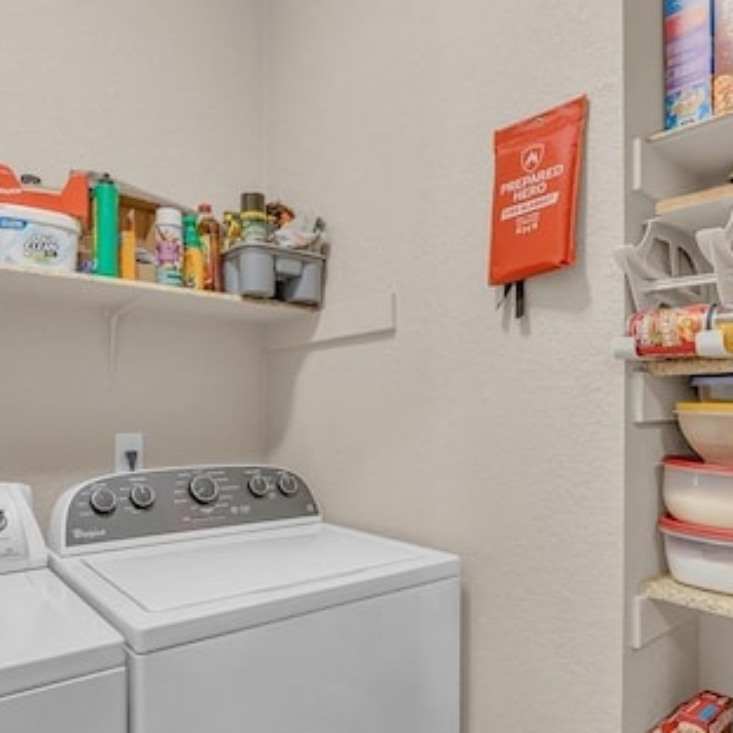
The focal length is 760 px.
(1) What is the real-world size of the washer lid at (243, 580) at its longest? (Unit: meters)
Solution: Somewhere around 0.63 m.
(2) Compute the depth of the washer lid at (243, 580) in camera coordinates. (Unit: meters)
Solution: 1.24 m from the camera.
